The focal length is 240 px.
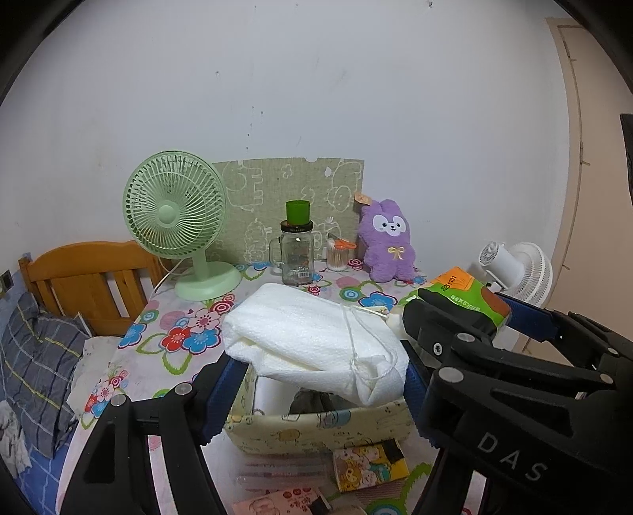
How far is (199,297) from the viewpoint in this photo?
496 mm

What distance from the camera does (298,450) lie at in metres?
0.202

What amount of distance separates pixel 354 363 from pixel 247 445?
17.6 centimetres

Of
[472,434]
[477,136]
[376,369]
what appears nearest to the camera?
[472,434]

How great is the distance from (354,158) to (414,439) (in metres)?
0.616

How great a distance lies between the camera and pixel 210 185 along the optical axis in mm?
377

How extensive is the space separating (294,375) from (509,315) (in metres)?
0.131

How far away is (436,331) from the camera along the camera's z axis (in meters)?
0.090

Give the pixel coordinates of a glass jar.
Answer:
[296, 252]

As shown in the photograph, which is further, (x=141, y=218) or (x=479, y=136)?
(x=479, y=136)

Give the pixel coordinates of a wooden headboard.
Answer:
(91,278)

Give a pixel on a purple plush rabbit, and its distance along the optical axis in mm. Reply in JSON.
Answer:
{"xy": [387, 241], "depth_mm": 568}

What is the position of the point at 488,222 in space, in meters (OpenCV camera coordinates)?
(0.615, -0.200, 0.715)

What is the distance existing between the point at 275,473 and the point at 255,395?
0.354 ft

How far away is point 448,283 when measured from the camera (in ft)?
0.472

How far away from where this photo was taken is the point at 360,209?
2.121ft

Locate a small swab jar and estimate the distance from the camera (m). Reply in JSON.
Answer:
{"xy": [338, 258], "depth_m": 0.618}

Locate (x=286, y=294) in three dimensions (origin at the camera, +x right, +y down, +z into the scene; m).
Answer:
(-0.016, 0.008, 0.117)

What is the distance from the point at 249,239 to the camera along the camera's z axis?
0.645m

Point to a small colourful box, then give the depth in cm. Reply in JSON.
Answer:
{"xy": [367, 463], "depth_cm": 19.3}

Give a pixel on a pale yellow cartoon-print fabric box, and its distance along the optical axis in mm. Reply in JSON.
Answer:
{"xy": [316, 430], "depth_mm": 182}

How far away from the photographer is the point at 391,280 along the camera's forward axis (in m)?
0.588

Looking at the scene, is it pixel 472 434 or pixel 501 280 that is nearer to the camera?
pixel 472 434
